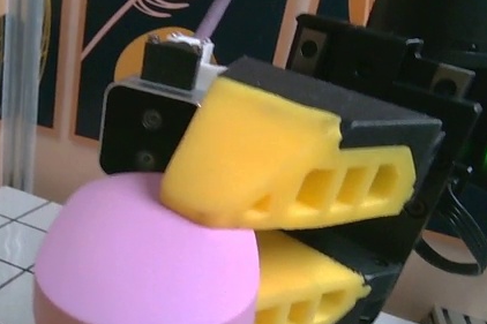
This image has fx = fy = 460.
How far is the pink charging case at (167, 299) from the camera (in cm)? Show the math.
Real span ≈ 3.7 cm
Edge pixels: (34, 299), (255, 299)
Span in pixels = 255 - 34 = 221 px
Depth = focal length · real span / span in pixels = 460 · 3.7 / 221 = 7.7 cm
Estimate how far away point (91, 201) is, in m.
0.095
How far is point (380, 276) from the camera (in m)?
0.135
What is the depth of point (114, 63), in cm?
73.5
